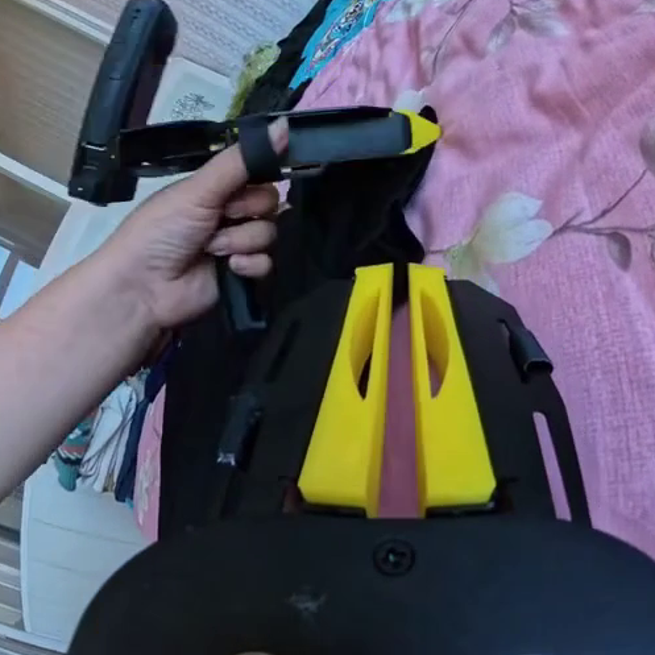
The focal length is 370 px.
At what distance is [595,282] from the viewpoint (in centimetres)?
12.7

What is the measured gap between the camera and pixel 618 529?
95 mm

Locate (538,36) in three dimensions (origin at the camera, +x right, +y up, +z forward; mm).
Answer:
(155, 220, 191)

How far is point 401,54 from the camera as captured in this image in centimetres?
37.1

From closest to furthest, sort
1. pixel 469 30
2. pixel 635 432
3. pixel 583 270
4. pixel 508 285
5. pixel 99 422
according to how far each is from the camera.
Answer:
pixel 635 432, pixel 583 270, pixel 508 285, pixel 469 30, pixel 99 422

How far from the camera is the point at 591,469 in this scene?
0.364 feet

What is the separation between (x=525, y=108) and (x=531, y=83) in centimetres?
2.3

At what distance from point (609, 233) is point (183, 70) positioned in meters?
2.770

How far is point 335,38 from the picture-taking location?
0.782 metres

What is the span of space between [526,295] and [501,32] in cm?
25.4

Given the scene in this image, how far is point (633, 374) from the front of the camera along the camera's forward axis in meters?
0.106

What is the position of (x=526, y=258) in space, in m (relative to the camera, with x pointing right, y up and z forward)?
(0.096, 0.031, 0.160)

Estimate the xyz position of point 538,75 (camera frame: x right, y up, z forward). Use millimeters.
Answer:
(141, 170, 184)

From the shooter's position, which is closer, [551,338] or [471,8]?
[551,338]

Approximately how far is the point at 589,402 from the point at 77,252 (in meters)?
2.049

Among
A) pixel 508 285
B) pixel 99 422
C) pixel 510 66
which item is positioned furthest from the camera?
pixel 99 422

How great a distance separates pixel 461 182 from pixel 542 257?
0.098 metres

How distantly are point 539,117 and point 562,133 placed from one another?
0.026 meters

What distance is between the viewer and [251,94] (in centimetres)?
129.6

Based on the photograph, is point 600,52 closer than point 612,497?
No

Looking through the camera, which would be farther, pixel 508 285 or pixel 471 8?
pixel 471 8

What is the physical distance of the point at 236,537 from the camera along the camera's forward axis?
55mm

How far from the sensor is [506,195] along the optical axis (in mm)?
185
